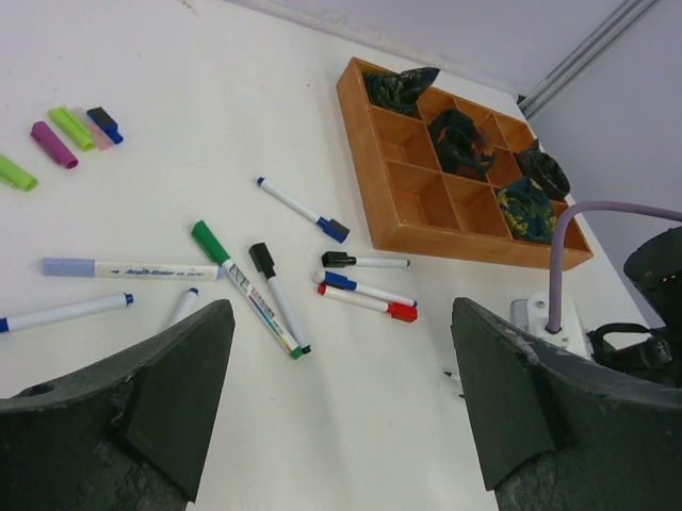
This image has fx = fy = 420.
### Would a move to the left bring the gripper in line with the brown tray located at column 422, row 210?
Nope

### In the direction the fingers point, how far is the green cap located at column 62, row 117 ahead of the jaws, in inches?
~8.7 in

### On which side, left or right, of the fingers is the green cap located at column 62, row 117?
Left

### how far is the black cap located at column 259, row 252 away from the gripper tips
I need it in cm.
~22.4 cm

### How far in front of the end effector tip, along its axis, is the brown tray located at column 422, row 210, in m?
~0.287 m

